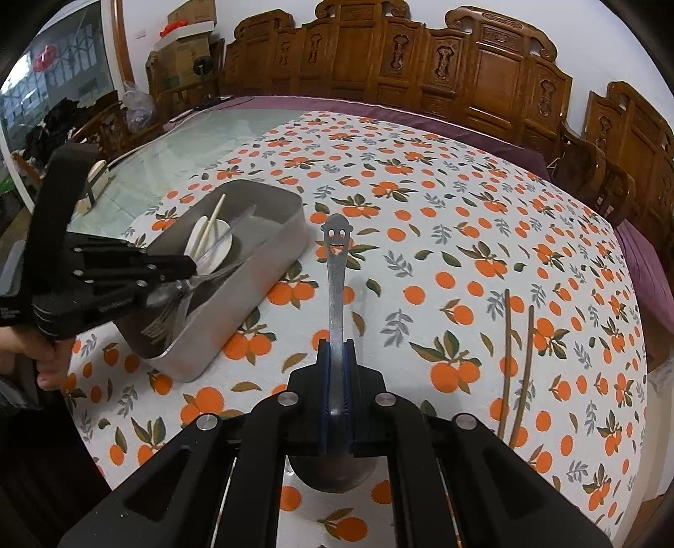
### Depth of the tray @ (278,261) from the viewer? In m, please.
0.237 meters

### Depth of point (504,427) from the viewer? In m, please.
0.156 meters

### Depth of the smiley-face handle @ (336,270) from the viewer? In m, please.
0.150 meters

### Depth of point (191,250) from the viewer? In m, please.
0.246 meters

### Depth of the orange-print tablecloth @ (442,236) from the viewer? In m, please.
0.287 meters

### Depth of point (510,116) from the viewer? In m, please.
0.750 meters

